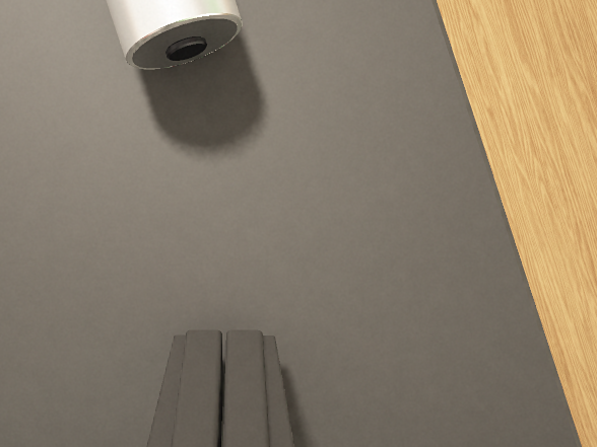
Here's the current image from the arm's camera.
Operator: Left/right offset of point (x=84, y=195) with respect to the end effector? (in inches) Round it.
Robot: Left 1 in.
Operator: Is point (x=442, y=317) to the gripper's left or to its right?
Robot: Right.
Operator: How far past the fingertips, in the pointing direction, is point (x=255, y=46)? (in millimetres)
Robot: About 33 mm.
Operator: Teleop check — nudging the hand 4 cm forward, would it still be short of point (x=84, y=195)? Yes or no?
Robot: No.
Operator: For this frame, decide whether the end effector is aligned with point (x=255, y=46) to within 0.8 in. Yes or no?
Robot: No.
